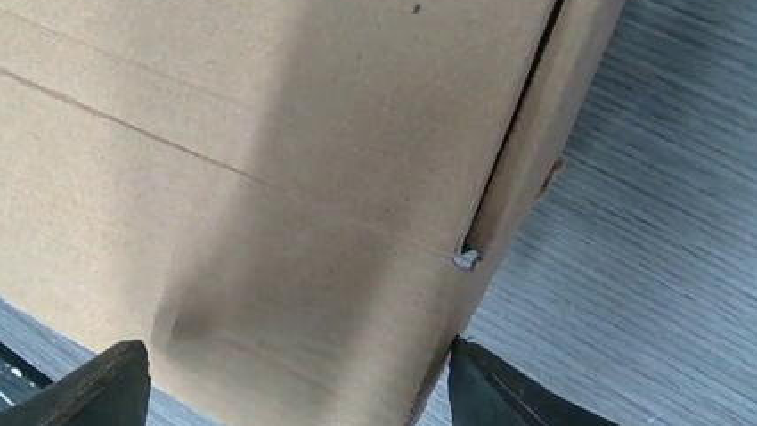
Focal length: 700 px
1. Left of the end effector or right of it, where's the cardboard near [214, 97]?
Left.
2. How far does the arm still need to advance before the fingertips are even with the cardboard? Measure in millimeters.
28 mm.
